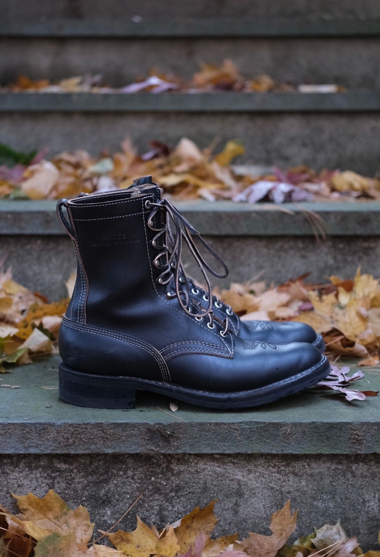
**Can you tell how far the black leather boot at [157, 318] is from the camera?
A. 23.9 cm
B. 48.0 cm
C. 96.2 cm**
C.

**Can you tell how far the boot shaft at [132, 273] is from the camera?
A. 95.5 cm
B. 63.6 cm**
A.

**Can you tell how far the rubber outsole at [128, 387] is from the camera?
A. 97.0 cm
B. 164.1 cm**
A.

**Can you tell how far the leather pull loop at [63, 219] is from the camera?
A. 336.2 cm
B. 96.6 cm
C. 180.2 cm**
B.

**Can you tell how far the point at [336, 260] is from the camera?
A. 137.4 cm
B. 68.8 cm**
A.

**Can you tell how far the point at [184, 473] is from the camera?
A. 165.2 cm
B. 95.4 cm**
B.

